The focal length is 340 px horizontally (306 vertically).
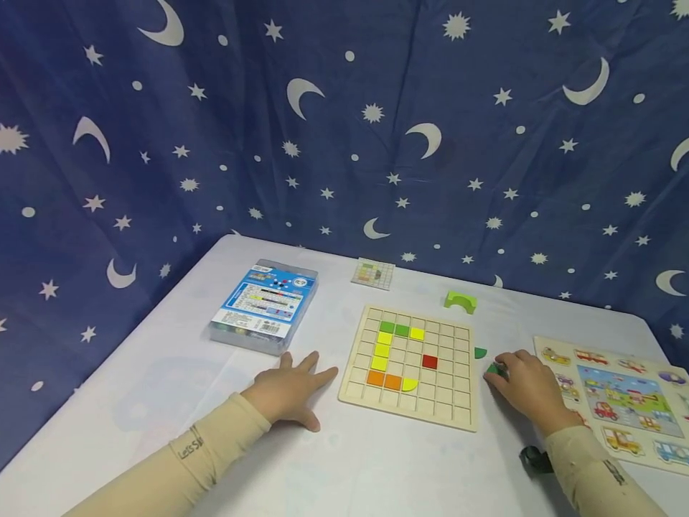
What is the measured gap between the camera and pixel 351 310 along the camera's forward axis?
68.3 cm

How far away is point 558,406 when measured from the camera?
18.67 inches

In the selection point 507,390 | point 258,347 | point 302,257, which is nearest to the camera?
point 507,390

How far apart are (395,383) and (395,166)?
0.41 meters

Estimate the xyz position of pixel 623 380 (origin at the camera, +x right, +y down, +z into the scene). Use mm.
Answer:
(524, 255, 603)

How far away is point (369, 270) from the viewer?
2.585ft

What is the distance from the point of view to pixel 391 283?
0.76m

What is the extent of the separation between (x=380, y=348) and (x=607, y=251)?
0.52 metres

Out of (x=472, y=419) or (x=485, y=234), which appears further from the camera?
(x=485, y=234)

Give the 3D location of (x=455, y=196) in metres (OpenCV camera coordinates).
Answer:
(0.213, -0.131, 0.642)

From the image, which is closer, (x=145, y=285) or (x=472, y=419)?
(x=472, y=419)

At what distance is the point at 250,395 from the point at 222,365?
18.7 centimetres

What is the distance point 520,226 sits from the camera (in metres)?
0.67

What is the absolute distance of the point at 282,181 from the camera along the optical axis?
69.3 centimetres

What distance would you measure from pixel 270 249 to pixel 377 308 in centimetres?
30.3

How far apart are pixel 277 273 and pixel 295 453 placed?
35.0cm

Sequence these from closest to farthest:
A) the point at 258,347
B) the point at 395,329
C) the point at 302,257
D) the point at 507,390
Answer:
the point at 507,390
the point at 258,347
the point at 395,329
the point at 302,257

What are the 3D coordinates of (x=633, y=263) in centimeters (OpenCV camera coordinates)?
(60.3, 1.1, 67.0)

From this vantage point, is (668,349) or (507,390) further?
(668,349)

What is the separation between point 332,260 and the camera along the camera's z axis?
2.629 feet

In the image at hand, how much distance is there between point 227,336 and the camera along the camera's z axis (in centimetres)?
59.6

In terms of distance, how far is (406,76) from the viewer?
50.1 cm

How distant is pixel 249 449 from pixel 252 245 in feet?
1.72
